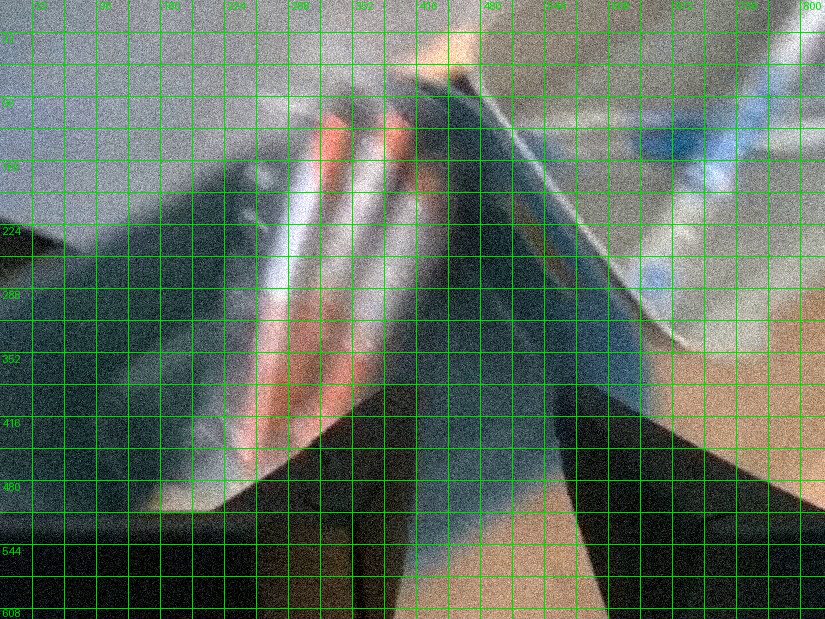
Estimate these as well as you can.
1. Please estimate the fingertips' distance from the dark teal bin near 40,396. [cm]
about 16.9 cm
